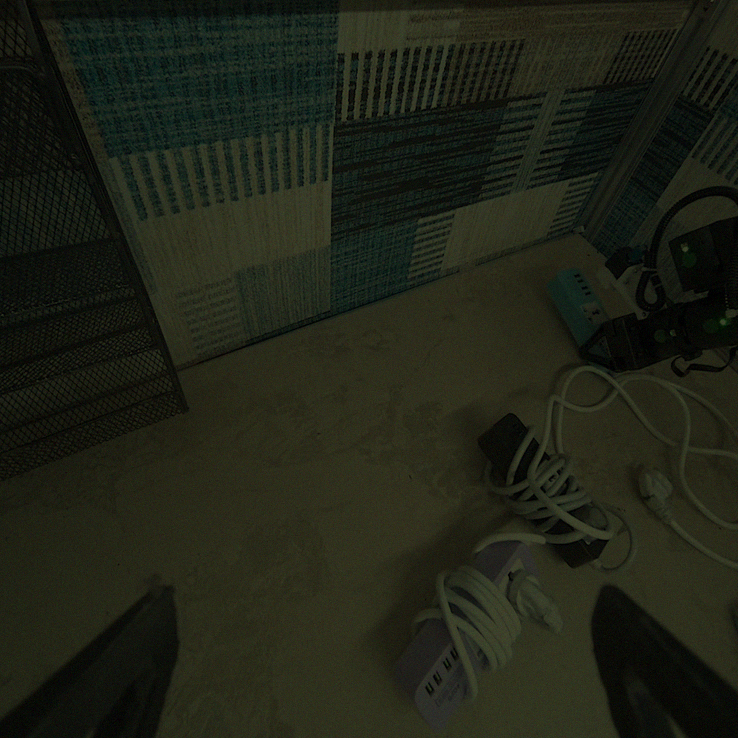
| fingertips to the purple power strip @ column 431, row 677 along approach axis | 13 cm. |
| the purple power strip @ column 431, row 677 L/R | Right. |
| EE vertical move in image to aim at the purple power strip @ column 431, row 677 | Down. |
